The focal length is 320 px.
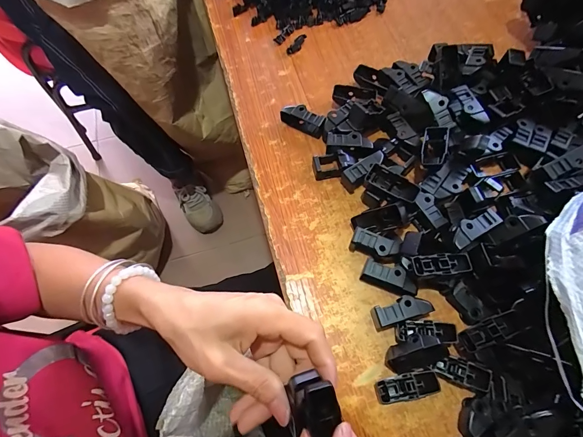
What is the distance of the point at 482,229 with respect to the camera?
27.5cm

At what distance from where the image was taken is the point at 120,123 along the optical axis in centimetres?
64.5

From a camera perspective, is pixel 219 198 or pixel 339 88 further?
pixel 219 198

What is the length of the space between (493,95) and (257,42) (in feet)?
0.960

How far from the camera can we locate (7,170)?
0.641 metres

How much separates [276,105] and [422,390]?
0.326 m

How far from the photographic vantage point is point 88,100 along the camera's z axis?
23.98 inches

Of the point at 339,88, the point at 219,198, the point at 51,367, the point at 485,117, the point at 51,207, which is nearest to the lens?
the point at 51,367

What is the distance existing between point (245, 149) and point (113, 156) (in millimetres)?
958

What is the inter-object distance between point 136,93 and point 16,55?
43.4 centimetres

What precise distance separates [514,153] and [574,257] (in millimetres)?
178

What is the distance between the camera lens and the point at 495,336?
0.830ft

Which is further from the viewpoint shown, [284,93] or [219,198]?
[219,198]

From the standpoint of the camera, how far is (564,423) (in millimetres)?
207

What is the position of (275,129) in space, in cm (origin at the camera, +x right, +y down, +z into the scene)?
(-1.9, -10.4, 37.7)

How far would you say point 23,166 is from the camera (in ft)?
1.957

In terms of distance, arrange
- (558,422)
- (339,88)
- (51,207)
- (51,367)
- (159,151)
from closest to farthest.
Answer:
(558,422)
(51,367)
(339,88)
(51,207)
(159,151)

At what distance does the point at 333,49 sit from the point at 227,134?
40.8cm

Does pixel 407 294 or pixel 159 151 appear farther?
pixel 159 151

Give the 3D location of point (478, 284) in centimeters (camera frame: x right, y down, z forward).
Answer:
(16.5, 5.9, 28.6)

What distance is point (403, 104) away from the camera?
13.66 inches

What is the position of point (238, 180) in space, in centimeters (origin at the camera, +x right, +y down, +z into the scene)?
(-15.9, -11.6, 97.1)

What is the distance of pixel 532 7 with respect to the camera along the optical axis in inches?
14.77
